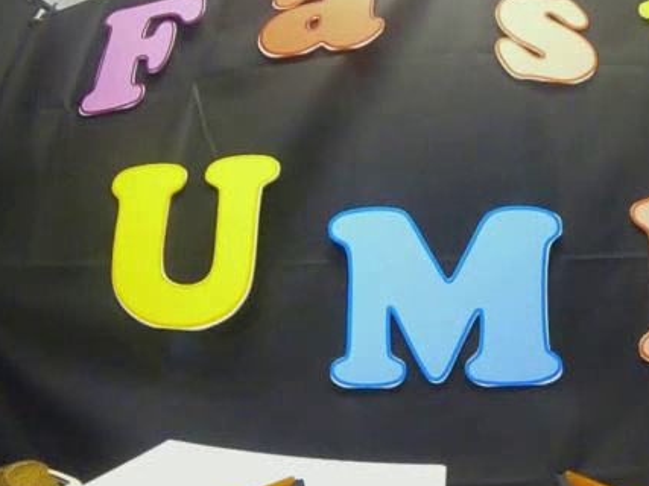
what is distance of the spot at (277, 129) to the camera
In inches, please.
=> 30.1 in
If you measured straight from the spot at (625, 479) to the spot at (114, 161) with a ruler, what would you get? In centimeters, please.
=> 103.9 cm
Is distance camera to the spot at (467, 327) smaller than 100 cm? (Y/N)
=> Y
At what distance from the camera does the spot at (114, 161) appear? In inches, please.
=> 32.4 in
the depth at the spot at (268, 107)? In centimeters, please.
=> 77.5 cm
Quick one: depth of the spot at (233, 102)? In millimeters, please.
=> 793 mm
